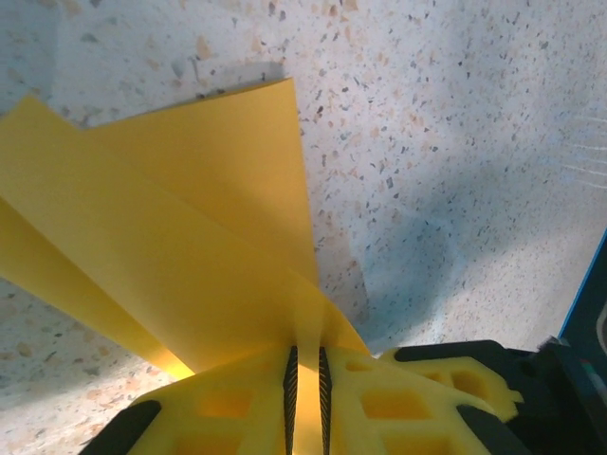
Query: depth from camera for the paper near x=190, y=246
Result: about 9.1 cm
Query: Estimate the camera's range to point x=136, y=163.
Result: about 7.7 cm
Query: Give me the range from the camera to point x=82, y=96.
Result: about 6.6 cm
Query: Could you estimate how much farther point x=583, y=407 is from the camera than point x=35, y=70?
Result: about 5.1 cm
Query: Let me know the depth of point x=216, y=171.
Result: about 8.9 cm
